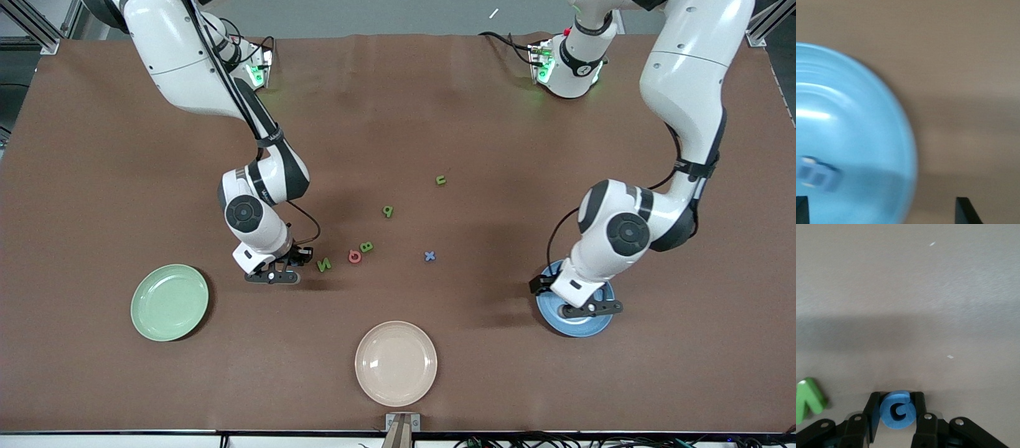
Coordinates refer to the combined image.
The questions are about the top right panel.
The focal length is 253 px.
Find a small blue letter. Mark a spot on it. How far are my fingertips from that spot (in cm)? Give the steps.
Where the fingertips would meet: pixel (881, 211), depth ≈ 16.4 cm
Small blue letter: pixel (818, 173), depth ≈ 22.2 cm
Forward = object depth - fingertip depth = 22.2 - 16.4 = 5.8 cm
Right of the fingertips ≈ -6.0 cm
Down from the fingertips ≈ -1.2 cm
Total distance = √(forward² + right² + down²) = √(5.8² + (-6.0)² + (-1.2)²) = 8.4 cm
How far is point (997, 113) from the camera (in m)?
0.230
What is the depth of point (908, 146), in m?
0.204
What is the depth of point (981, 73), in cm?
22.8
